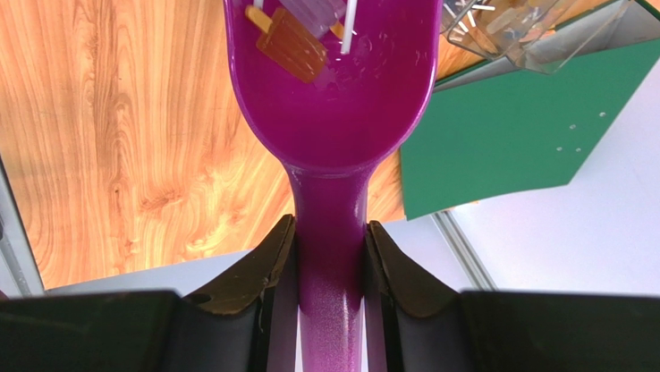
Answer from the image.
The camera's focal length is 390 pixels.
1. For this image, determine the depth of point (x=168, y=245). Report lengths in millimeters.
473 millimeters
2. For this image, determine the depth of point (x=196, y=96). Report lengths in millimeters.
296 millimeters
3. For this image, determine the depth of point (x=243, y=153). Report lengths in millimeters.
378 millimeters
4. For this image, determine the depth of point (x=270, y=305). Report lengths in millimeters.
71 millimeters
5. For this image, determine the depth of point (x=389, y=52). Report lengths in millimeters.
106 millimeters
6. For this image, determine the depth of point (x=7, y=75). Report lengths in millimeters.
227 millimeters
